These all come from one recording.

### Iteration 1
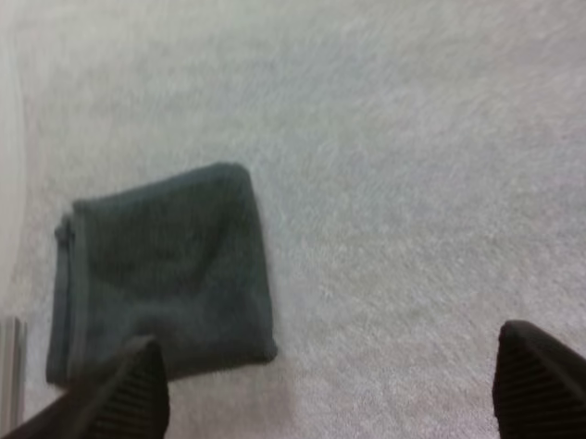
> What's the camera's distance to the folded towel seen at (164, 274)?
About 40.2 centimeters.
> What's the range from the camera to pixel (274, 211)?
About 44.5 centimeters.

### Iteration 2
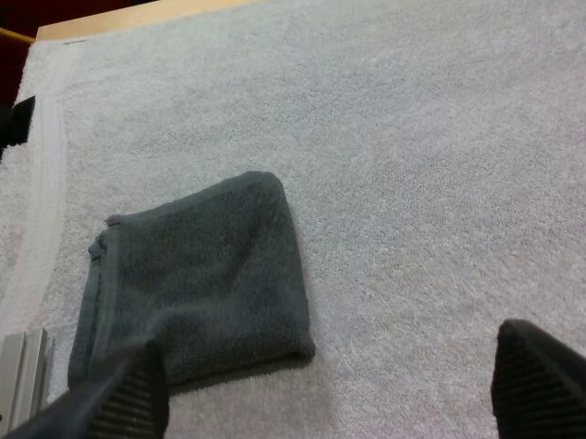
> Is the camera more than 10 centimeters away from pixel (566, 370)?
No.
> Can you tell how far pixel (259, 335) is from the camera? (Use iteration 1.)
About 37.1 centimeters.
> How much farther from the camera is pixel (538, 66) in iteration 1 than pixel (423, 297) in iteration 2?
13.5 centimeters.
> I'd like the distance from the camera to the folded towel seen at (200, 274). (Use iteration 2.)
About 38.2 centimeters.
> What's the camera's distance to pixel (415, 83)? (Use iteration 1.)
About 49.9 centimeters.
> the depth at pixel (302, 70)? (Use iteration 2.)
About 55.1 centimeters.
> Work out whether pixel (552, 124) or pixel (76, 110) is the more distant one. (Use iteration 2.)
Pixel (76, 110).
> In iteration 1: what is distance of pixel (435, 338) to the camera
About 38.9 centimeters.
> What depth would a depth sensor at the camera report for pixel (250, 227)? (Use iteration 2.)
About 39.4 centimeters.
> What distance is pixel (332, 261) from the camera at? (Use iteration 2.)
About 39.7 centimeters.
